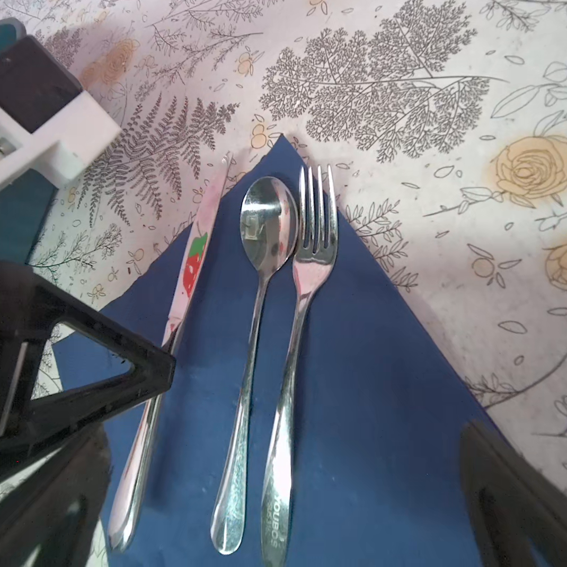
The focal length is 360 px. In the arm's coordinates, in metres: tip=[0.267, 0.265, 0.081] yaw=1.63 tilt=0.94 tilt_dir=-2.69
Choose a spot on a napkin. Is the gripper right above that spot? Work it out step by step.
Napkin: at (387, 404)
Where the gripper would land: (352, 425)
Error right in the image ≈ 0.015 m
Error up in the image ≈ 0.007 m
Image right, in the arm's axes = (cos(yaw), sin(yaw)) = (cos(1.63), sin(1.63)) = (-0.059, 0.998)
Image up, in the arm's axes = (-sin(yaw), cos(yaw)) = (-0.998, -0.059)
Move = error right × image right + error up × image up = 0.015 × (-0.059, 0.998) + 0.007 × (-0.998, -0.059) = (-0.008, 0.015) m
New position = tip + move = (0.267, 0.265) + (-0.008, 0.015) = (0.259, 0.280) m
Length of the move = √((-0.008)² + 0.015²) = 0.017 m
Lined up (within 0.02 m)? 0.017 < 0.02, so yes
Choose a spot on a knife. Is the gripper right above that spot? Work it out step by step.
Knife: at (129, 497)
Where the gripper would land: (352, 425)
Error right in the image ≈ -0.115 m
Error up in the image ≈ -0.033 m
Image right, in the arm's axes = (cos(yaw), sin(yaw)) = (cos(1.63), sin(1.63)) = (-0.059, 0.998)
Image up, in the arm's axes = (-sin(yaw), cos(yaw)) = (-0.998, -0.059)
Move = error right × image right + error up × image up = -0.115 × (-0.059, 0.998) + (-0.033) × (-0.998, -0.059) = (0.040, -0.113) m
New position = tip + move = (0.267, 0.265) + (0.040, -0.113) = (0.307, 0.152) m
Length of the move = √(0.040² + (-0.113)²) = 0.120 m
Lined up (within 0.02 m)? 0.120 ≥ 0.02, so no
